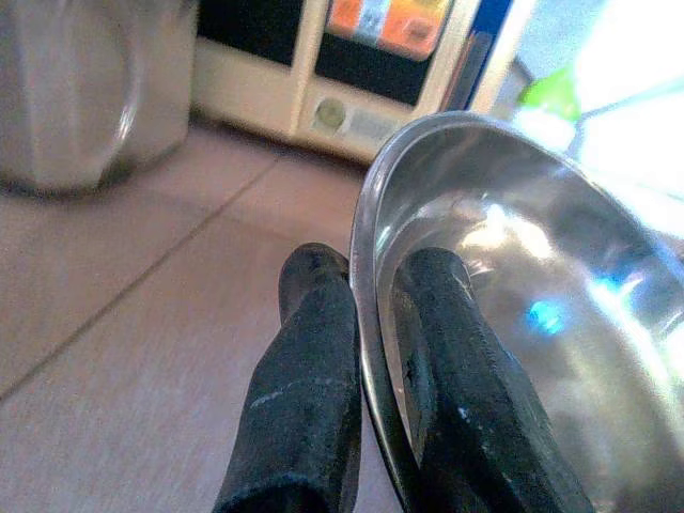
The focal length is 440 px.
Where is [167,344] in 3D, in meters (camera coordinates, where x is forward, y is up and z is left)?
(0.154, -0.032, 0.064)

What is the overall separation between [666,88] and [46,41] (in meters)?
0.48

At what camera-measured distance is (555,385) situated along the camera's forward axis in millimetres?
166

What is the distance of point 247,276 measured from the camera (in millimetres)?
197

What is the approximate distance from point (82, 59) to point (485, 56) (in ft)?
0.70

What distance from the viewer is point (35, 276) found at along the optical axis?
0.534 ft

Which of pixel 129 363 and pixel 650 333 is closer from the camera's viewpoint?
pixel 129 363

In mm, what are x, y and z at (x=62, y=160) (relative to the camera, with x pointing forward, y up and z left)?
(184, 41, 122)

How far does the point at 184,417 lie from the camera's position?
13.3 centimetres

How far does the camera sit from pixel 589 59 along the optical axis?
1.283 ft

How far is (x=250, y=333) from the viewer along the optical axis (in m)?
0.17

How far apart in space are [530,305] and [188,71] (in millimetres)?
213

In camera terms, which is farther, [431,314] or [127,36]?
[127,36]

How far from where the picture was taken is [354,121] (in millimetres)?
288

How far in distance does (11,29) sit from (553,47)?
0.41m

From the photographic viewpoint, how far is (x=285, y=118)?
29.4 cm

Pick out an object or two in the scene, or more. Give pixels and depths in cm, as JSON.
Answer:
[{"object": "steel bowl", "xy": [503, 311], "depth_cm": 17.9}]
